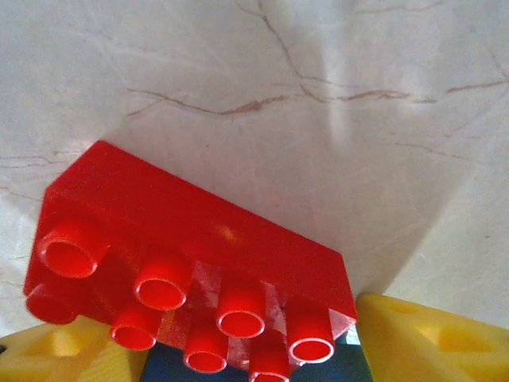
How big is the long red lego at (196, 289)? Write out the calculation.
Actual size ≈ 6.0 cm
Edge pixels: (40, 215), (331, 354)
Apparent size = √((331 - 40)² + (354 - 215)²) = 322 px
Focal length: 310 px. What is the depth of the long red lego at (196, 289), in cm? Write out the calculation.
Distance from the camera = focal length × actual size / apparent size = 310 × 6.0 / 322 = 5.8 cm
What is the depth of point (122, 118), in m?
0.062
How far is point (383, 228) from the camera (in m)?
0.074
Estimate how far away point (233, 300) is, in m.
0.057
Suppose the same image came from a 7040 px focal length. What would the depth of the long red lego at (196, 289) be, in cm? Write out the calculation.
Distance from the camera = focal length × actual size / apparent size = 7040 × 6.0 / 322 = 131.2 cm
